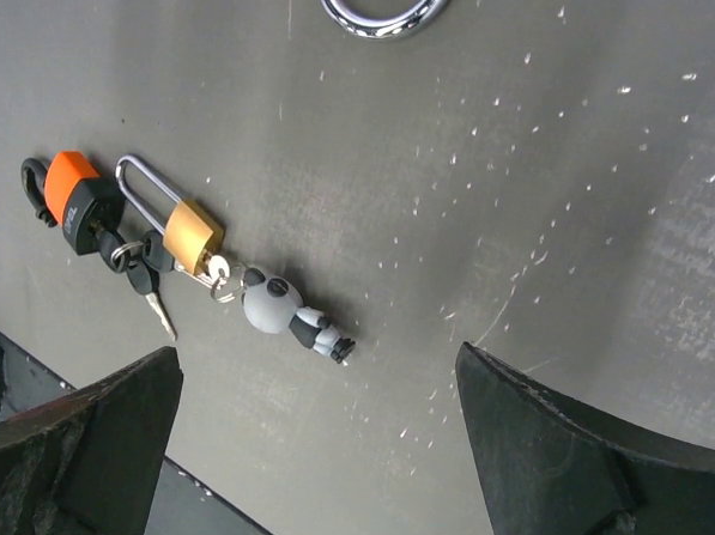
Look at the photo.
Does the extended centerline of the gripper come within 2 in of the large brass padlock at <192, 232>? Yes or no?
Answer: No.
Does reaching the orange-and-black padlock at <70, 196> mean moving the hand left or right?
Answer: Left.
Camera view: the thin shackle at <370, 29> left or right of the gripper?
Answer: Right.
Distance of the orange-and-black padlock at <70, 196> from the lens?
Answer: Approx. 9.9 in.
How deep is the large brass padlock at <192, 232> relative to the fingertips, in the gripper's pointing direction?
Answer: Approx. 3.5 in.
How far past the fingertips, in the pointing direction, is the thin shackle at <370, 29>?
Answer: Approx. 4.1 in.
